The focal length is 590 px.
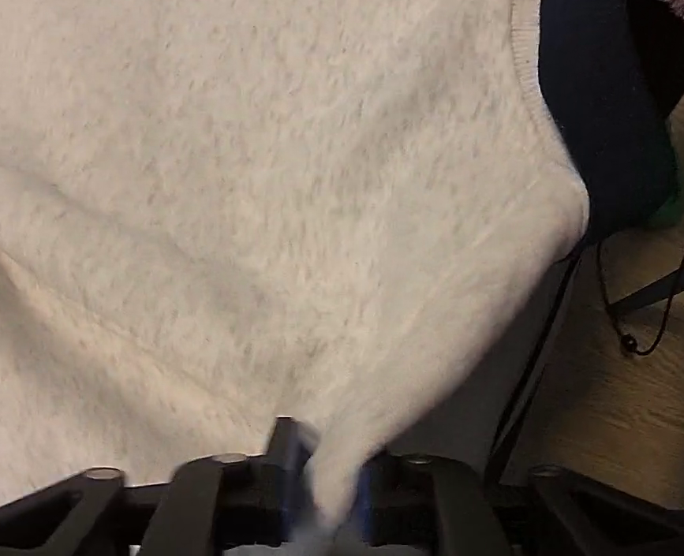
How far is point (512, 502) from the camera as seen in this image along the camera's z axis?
0.291 ft

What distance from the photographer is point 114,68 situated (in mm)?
230

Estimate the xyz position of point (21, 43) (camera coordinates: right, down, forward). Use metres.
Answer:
(-0.161, -0.119, 0.249)

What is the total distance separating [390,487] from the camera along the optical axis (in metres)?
0.103

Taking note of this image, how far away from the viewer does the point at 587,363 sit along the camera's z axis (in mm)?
765

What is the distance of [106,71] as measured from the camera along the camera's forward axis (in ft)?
0.755

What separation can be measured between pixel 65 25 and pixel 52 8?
0.075 ft

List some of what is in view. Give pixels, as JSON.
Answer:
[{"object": "cream fuzzy sweater", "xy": [167, 99]}]

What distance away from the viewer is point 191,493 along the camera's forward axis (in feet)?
0.279

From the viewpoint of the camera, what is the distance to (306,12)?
223 millimetres

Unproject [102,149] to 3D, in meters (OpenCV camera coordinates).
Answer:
(-0.093, -0.051, 0.213)

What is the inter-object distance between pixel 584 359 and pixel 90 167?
0.724 meters

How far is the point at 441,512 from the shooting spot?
8.4 cm
